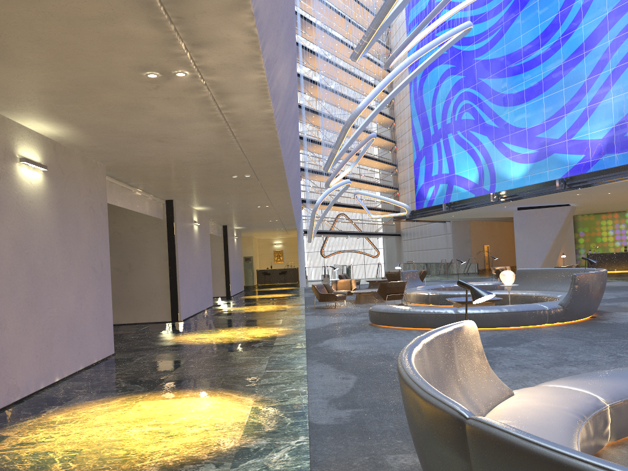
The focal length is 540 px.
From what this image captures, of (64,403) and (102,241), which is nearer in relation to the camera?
(64,403)

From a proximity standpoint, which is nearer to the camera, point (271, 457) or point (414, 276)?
point (271, 457)

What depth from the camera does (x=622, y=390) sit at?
4169 mm

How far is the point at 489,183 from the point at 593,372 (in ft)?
97.8

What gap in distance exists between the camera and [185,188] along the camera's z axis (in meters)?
13.4

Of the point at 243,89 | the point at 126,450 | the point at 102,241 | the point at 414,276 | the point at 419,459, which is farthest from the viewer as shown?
the point at 414,276

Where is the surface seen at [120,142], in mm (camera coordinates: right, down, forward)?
(-2935, -1691, 8245)

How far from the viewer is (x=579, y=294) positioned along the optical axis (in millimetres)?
10663

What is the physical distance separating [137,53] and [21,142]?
297 centimetres

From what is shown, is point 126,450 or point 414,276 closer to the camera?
point 126,450

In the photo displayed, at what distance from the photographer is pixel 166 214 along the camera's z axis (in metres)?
15.3

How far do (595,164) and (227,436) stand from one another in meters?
25.4

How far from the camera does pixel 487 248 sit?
4851 centimetres

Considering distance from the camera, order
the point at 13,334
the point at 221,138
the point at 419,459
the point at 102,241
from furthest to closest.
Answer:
the point at 102,241
the point at 221,138
the point at 13,334
the point at 419,459

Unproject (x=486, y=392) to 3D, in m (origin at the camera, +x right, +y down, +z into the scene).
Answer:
(1.25, 1.00, 3.94)

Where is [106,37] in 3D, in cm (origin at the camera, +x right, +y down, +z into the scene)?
(-173, -180, 453)

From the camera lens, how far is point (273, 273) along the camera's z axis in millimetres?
38590

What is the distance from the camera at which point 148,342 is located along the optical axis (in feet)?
37.0

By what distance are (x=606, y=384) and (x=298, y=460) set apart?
97.1 inches

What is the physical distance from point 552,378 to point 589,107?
23.2 metres

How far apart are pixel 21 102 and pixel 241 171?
557 cm

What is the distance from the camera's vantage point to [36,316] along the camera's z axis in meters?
7.09

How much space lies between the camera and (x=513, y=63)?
3035 centimetres
